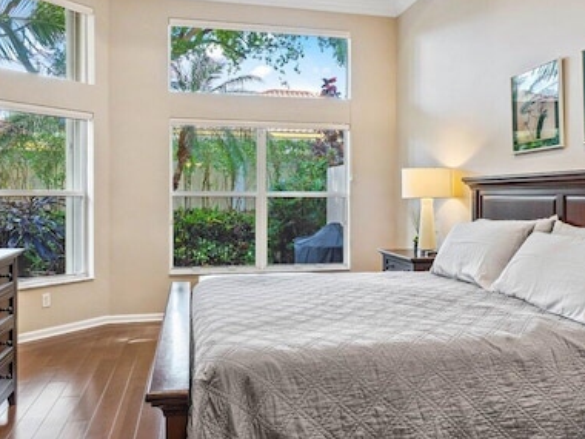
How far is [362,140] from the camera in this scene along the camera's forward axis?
5.61m

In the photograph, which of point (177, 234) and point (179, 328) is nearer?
point (179, 328)

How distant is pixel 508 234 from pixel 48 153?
12.6 ft

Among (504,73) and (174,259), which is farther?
(174,259)

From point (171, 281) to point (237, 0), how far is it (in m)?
2.73

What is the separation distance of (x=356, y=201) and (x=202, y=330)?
363 cm

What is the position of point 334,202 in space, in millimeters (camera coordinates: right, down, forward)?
(440, -176, 5704)

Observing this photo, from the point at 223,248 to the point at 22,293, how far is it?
1750 mm

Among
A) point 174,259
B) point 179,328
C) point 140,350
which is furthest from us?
point 174,259

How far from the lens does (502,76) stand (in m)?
3.65

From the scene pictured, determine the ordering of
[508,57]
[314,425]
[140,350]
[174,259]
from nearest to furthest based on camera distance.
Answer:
[314,425] < [508,57] < [140,350] < [174,259]

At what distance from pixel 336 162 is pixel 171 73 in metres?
1.81

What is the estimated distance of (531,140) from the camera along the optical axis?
3.35 metres

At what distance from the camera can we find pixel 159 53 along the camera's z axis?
17.2 feet

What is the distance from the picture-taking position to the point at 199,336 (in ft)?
7.04

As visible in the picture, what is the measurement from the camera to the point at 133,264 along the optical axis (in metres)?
5.33

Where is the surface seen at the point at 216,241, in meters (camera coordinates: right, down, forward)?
(-0.73, 0.21, 5.55)

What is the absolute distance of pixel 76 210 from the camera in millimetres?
5150

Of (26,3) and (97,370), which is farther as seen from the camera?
(26,3)

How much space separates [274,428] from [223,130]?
404 centimetres

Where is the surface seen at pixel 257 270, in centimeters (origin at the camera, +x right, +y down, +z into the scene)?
(-33, 50, 559)

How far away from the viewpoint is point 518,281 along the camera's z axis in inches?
103

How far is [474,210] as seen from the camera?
3.92 m
